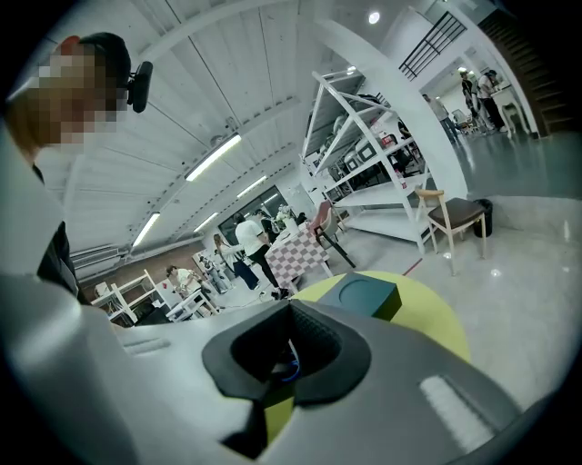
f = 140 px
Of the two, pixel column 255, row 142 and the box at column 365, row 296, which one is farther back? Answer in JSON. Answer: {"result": "pixel column 255, row 142"}
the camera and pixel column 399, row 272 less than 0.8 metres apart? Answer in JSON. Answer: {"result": false}
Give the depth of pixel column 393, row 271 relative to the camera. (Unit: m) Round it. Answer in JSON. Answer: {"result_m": 1.17}
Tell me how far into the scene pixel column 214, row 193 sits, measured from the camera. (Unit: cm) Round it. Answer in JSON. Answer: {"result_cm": 375}
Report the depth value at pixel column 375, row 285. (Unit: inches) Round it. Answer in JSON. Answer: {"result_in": 10}
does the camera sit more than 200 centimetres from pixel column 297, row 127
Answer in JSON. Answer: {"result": true}
